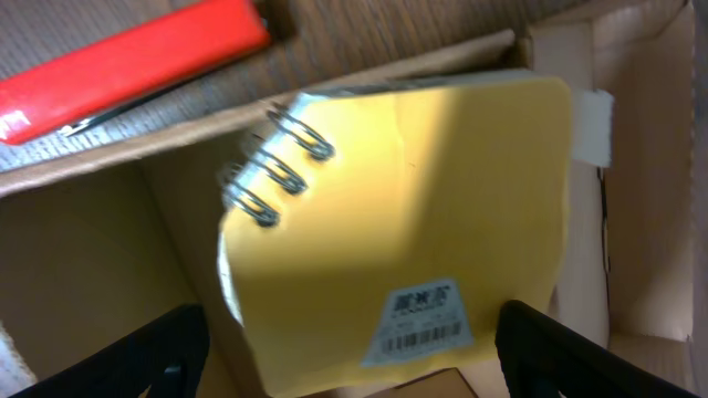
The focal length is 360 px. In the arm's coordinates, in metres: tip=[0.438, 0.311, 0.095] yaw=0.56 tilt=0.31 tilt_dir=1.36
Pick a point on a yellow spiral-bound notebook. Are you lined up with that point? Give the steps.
Yellow spiral-bound notebook: pixel (394, 224)
Spot straight below the gripper: (349, 329)
Gap right in the image ~ 0.007 m
Gap up in the image ~ 0.032 m
Image right, in the arm's axes = (cos(yaw), sin(yaw)) = (cos(0.56), sin(0.56)) = (0.847, 0.531)
Image up, in the arm's axes = (-sin(yaw), cos(yaw)) = (-0.531, 0.847)
Move = gap right * image right + gap up * image up = 0.007 * (0.847, 0.531) + 0.032 * (-0.531, 0.847) = (-0.011, 0.031) m
Goal = tip + move = (0.438, 0.311) + (-0.011, 0.031) = (0.427, 0.342) m
Distance to move = sqrt((-0.011)**2 + 0.031**2) = 0.033 m
Lined up (within 0.02 m)? 0.033 >= 0.02, so no
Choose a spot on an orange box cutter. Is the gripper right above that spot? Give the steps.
Orange box cutter: pixel (160, 53)
Spot straight below the gripper: (349, 329)
Gap right in the image ~ -0.056 m
Gap up in the image ~ 0.078 m
Image right, in the arm's axes = (cos(yaw), sin(yaw)) = (cos(0.56), sin(0.56)) = (0.847, 0.531)
Image up, in the arm's axes = (-sin(yaw), cos(yaw)) = (-0.531, 0.847)
Move = gap right * image right + gap up * image up = -0.056 * (0.847, 0.531) + 0.078 * (-0.531, 0.847) = (-0.089, 0.036) m
Goal = tip + move = (0.438, 0.311) + (-0.089, 0.036) = (0.349, 0.347) m
Distance to move = sqrt((-0.089)**2 + 0.036**2) = 0.096 m
Lined up (within 0.02 m)? 0.096 >= 0.02, so no
